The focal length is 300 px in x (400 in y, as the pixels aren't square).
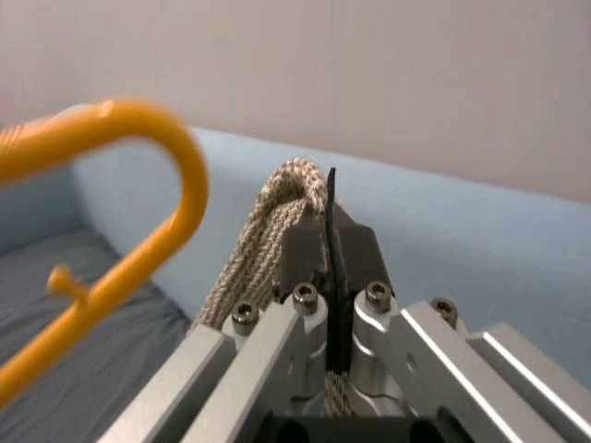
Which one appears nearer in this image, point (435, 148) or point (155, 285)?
point (435, 148)

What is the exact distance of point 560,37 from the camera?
324 millimetres

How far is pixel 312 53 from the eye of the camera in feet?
1.709

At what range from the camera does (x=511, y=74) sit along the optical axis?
1.180ft

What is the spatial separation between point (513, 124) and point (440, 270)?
0.171 m

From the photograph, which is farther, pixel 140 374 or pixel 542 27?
pixel 140 374

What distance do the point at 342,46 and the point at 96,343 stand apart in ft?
2.403

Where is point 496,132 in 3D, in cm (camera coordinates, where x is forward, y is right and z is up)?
(38.7, 26.7, 9.0)

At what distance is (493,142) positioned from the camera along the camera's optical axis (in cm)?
39.2

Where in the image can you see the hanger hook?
[193, 181]

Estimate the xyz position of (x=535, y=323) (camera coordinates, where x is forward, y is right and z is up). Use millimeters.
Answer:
(301, 248, -77)

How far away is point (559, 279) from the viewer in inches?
11.31

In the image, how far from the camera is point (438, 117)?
0.426 m

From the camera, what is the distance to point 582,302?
0.906 ft

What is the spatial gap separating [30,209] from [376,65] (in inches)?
48.90

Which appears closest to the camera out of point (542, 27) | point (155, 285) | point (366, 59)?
point (542, 27)

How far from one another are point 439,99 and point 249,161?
1.113 feet

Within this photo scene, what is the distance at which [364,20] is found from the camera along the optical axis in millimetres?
449
